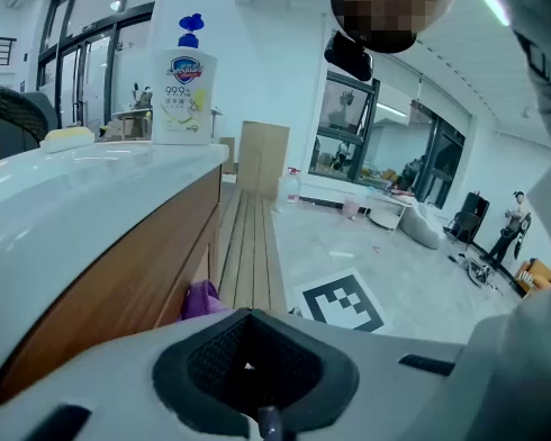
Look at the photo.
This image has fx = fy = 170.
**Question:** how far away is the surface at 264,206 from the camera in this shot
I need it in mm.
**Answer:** About 1911 mm

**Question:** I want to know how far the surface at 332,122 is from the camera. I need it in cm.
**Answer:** About 233.3 cm

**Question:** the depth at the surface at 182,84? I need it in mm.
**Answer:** About 172 mm

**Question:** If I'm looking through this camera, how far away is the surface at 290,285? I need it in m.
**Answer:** About 1.042 m

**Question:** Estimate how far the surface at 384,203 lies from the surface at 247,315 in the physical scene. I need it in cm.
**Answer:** About 295.8 cm

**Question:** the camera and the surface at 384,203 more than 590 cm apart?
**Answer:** No

